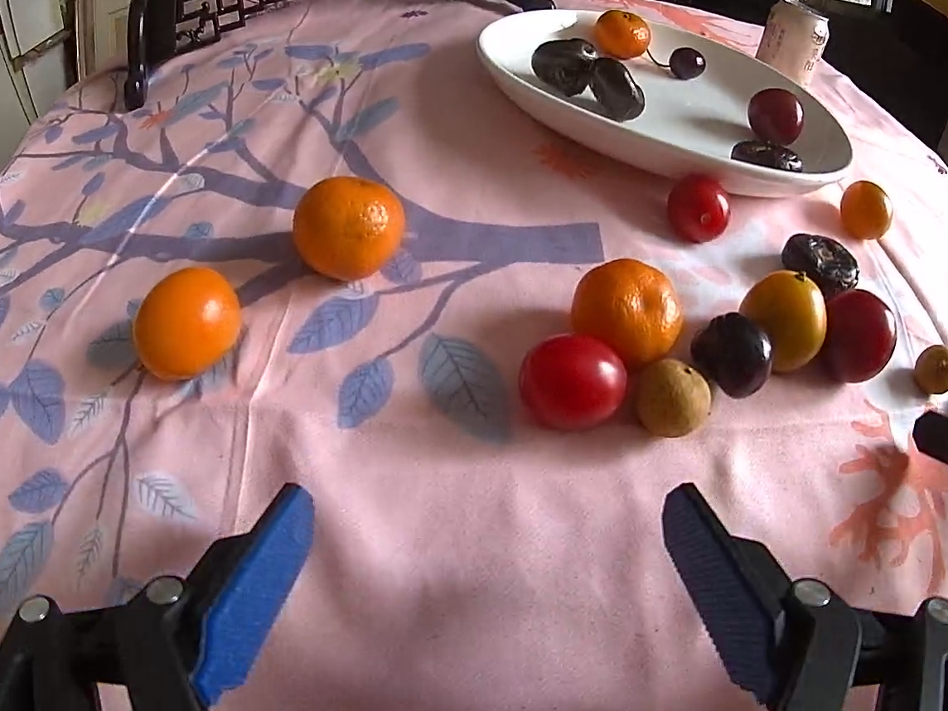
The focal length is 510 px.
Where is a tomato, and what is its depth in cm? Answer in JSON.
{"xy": [572, 380], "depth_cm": 14.4}
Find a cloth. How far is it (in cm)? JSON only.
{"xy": [454, 571], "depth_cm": 12.9}
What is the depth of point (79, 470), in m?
0.131
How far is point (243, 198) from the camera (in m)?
0.221
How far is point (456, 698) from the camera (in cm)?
10.7
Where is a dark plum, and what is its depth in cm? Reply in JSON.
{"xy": [732, 353], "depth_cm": 15.6}
